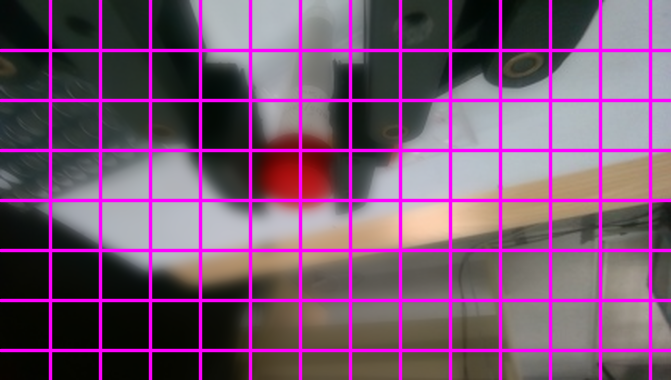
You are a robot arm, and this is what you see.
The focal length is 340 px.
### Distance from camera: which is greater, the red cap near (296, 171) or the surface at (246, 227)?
surface at (246, 227)

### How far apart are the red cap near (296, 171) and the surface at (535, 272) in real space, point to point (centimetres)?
198.8

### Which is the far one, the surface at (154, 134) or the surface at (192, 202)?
surface at (192, 202)

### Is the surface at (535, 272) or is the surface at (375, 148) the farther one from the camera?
surface at (535, 272)

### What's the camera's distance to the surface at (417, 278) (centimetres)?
192.9

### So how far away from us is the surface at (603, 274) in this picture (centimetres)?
167.7

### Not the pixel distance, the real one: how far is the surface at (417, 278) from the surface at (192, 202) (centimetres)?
169.0

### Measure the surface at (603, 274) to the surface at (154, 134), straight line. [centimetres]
214.6

